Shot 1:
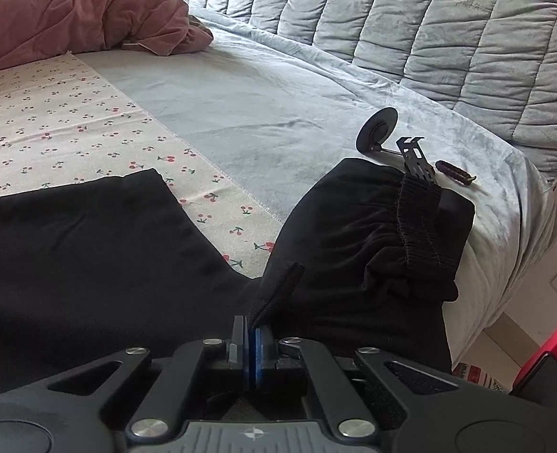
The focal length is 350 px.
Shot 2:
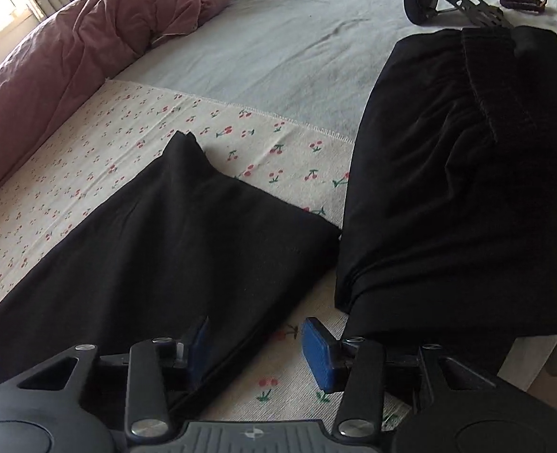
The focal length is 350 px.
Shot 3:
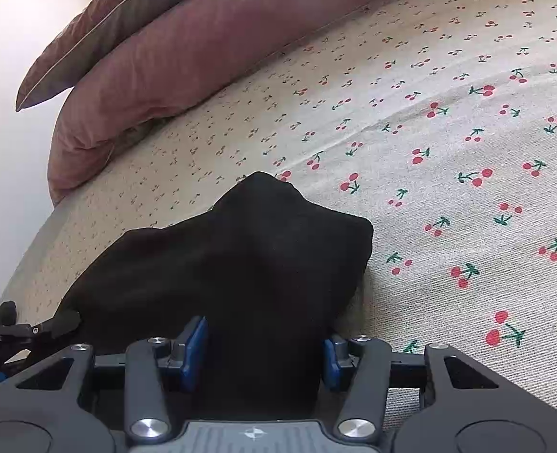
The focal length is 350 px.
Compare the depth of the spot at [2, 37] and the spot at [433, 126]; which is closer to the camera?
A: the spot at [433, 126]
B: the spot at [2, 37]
A
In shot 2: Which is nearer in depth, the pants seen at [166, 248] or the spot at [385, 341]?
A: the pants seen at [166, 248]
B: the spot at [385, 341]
B
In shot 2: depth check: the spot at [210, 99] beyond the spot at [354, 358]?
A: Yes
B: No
A
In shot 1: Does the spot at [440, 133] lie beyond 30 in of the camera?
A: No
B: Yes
A
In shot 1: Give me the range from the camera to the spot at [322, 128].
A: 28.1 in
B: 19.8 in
B
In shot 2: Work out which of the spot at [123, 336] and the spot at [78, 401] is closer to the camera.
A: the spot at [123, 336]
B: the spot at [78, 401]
B
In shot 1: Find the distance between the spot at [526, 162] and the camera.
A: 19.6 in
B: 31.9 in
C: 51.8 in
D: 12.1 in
A
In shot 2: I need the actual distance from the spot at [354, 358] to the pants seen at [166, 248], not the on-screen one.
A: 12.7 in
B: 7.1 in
B
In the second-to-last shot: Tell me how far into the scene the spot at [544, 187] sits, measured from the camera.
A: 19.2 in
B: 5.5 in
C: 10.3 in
B
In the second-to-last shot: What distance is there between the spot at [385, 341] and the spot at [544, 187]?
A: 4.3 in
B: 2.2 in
A
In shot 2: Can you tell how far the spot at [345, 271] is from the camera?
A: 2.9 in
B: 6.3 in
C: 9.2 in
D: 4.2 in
B
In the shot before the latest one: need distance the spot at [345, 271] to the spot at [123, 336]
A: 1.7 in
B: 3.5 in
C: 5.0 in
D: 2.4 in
C
